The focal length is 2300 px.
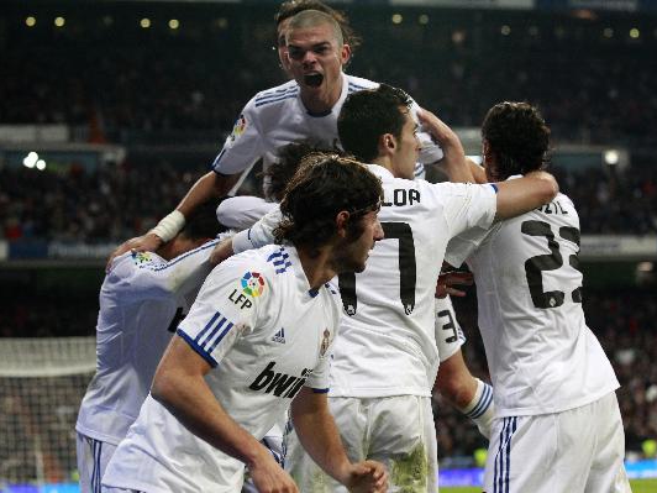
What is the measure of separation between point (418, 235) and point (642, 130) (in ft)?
217

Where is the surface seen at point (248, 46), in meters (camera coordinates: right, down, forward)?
(-2.72, -6.84, 78.44)

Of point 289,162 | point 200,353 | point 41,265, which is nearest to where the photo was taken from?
point 200,353

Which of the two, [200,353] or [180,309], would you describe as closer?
[200,353]

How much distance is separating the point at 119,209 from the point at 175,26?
17.0 m

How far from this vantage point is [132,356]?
12.7 metres

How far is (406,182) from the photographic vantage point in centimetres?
1085

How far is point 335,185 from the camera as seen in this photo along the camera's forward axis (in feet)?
26.8

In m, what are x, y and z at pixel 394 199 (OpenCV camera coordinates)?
(0.31, -0.22, 10.71)

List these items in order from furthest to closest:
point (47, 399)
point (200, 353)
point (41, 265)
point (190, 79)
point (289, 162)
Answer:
point (190, 79), point (41, 265), point (47, 399), point (289, 162), point (200, 353)

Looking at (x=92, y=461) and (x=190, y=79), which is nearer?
(x=92, y=461)

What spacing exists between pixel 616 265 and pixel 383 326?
6327cm

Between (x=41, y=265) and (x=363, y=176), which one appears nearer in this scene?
(x=363, y=176)

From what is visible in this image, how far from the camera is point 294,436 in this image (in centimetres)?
1117

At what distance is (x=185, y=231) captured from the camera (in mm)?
12969

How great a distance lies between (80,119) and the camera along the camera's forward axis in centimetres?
6912

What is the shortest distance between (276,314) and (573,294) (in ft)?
12.3

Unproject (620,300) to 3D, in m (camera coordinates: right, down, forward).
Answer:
(9.08, 1.69, 71.37)

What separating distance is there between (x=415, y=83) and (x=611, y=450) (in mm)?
66152

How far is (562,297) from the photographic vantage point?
11609mm

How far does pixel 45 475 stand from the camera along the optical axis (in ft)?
117

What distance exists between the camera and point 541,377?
37.4 feet

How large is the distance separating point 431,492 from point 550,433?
654 millimetres
